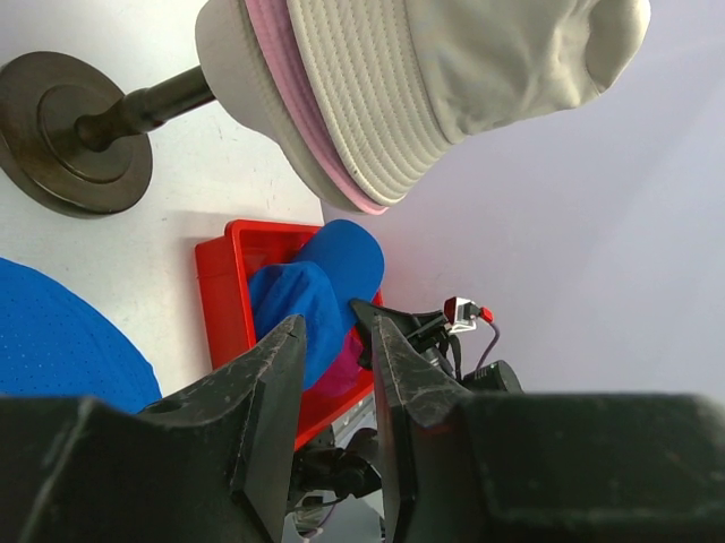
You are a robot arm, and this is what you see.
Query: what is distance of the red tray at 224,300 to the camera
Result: About 52.5 cm.
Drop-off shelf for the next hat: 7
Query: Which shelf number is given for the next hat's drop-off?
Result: Shelf 7
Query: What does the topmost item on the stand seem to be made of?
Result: Stitched fabric
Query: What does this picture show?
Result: A robot gripper faces a white table with beige and pink hats stacked on a dark stand, a red bin holding blue and pink fabric items, and another blue item at the left.
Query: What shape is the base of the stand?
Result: Round, like a disc
